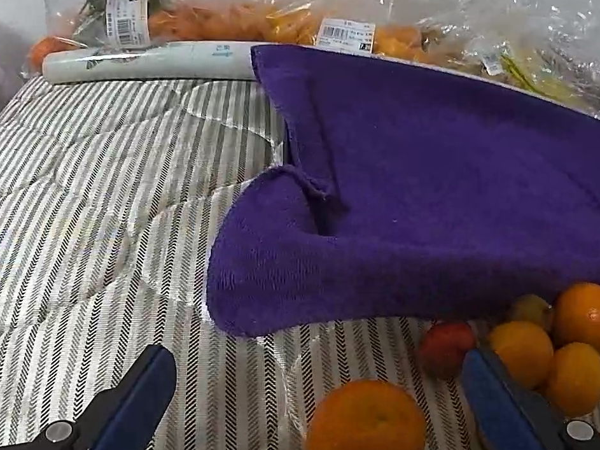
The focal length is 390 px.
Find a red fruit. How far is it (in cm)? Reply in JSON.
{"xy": [448, 347], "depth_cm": 15.0}
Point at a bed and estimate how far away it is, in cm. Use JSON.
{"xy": [73, 247], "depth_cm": 17.6}
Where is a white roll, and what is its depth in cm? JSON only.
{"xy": [148, 62], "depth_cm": 28.0}
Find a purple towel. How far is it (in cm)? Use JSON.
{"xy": [455, 195], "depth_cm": 23.9}
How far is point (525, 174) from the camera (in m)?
0.273
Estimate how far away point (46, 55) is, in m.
0.265
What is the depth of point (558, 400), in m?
0.139
